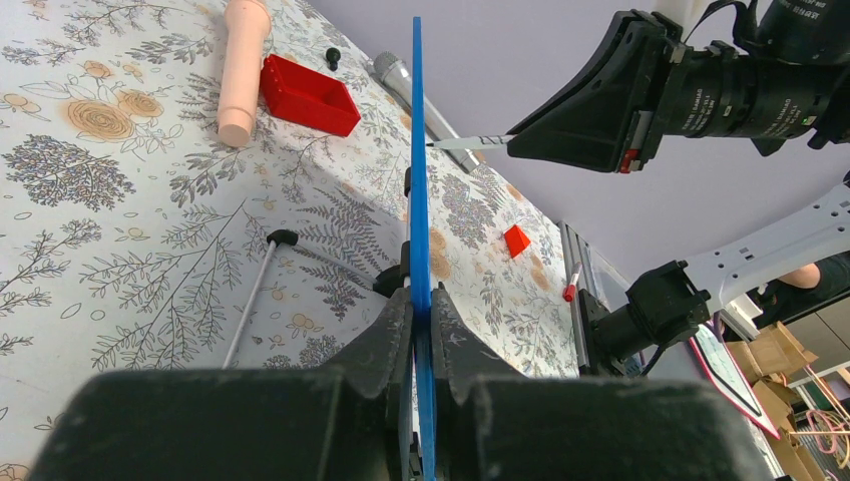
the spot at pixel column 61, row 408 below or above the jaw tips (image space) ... Below
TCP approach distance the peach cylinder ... 14.2 inches
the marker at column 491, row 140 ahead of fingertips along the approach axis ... 7.9 inches
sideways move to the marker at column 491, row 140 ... Right: 2.1 inches
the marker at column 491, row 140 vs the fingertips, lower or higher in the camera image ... Higher
